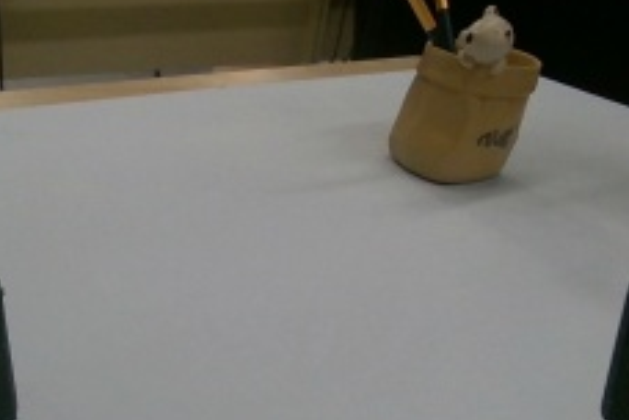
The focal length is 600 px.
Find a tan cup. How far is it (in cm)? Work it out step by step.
Location: (459, 120)
Edge pixels: (435, 182), (481, 66)
Size in pixels = sqrt((481 - 435)^2 + (182 - 66)^2) = 125 px
Physical size: about 7.3 cm
Distance from the camera = focal length * physical size / size in pixels = 600 * 7.3 / 125 = 35.0 cm
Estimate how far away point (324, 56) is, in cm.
203.8
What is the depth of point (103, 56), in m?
1.646
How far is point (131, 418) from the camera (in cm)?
20.2
